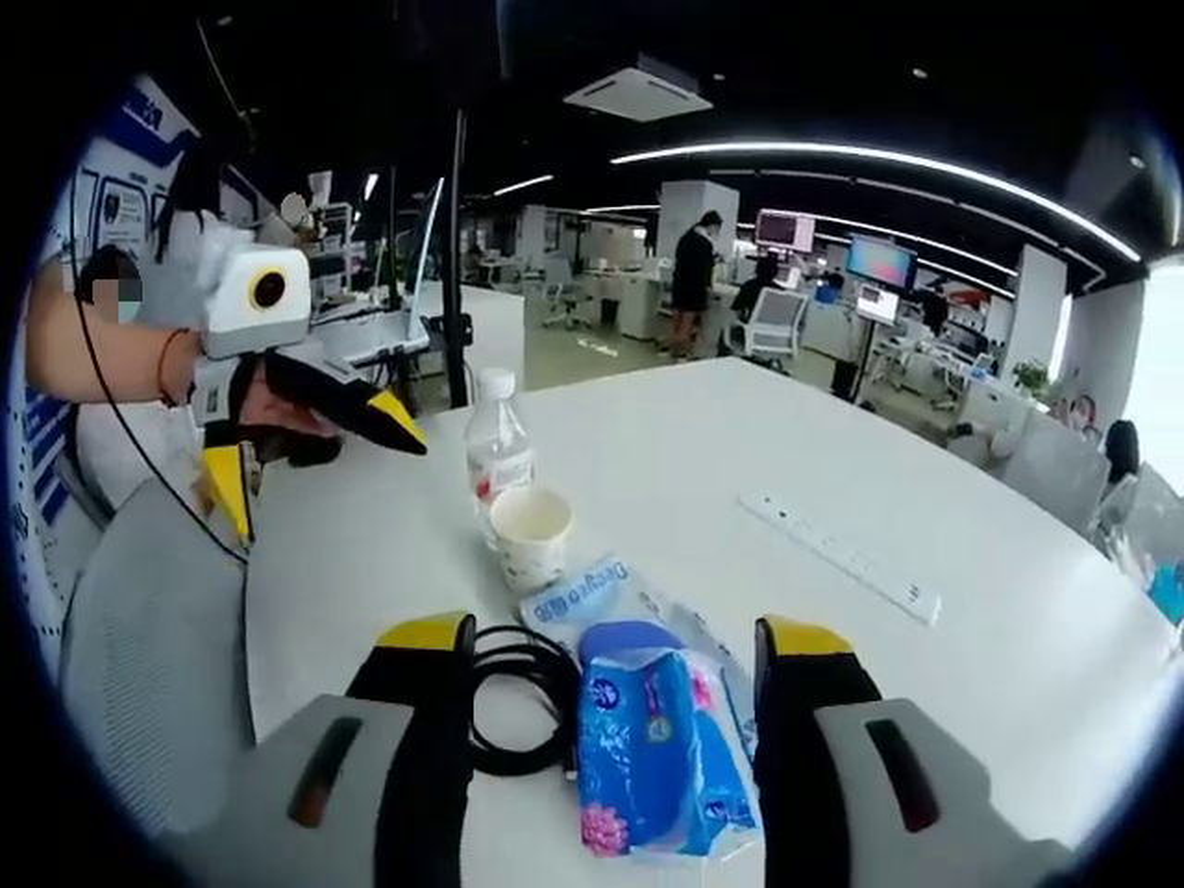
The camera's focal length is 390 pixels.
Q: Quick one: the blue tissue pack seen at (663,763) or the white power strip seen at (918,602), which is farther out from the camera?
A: The white power strip
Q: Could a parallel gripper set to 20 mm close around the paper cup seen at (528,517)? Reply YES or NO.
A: NO
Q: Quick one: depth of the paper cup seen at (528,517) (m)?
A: ~0.324 m
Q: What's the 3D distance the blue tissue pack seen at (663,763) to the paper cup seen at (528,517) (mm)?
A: ~221 mm
